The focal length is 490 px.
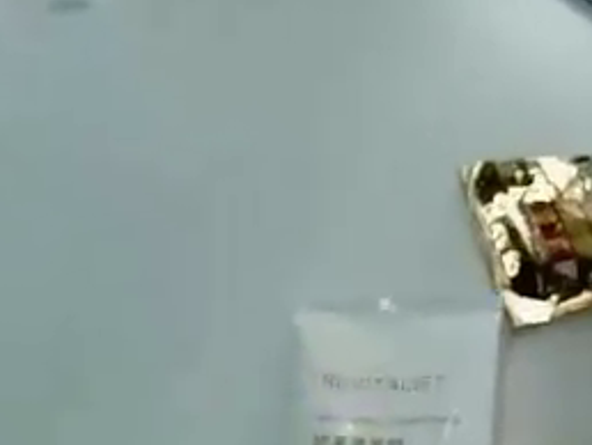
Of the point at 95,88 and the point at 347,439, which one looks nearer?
the point at 347,439

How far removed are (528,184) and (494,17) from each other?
11.5cm

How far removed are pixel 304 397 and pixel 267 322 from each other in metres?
0.03

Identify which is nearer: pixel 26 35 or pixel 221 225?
pixel 221 225

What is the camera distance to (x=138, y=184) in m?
0.19

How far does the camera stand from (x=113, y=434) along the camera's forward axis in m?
0.14

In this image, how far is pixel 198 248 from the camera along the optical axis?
0.552 ft

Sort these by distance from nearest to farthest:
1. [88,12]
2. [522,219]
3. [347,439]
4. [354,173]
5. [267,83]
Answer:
[347,439], [522,219], [354,173], [267,83], [88,12]

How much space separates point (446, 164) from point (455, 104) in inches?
1.32

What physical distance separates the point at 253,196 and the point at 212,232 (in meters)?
0.02

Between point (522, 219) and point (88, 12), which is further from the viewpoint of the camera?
point (88, 12)

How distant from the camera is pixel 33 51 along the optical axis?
0.925ft

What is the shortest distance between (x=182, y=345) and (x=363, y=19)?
177 mm

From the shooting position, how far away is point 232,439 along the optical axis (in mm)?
130

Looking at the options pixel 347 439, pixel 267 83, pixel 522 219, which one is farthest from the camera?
pixel 267 83

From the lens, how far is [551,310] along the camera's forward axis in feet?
0.44

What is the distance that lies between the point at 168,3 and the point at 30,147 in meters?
0.12

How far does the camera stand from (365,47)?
21.7 cm

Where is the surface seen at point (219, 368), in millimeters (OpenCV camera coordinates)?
(-24, 44, 143)

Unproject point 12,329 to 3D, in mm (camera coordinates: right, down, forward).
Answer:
(-113, 36, 164)

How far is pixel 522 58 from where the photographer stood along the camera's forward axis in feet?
0.66

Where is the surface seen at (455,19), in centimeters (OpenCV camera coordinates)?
(7.6, -10.6, 22.3)

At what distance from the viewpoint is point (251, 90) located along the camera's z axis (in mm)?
210
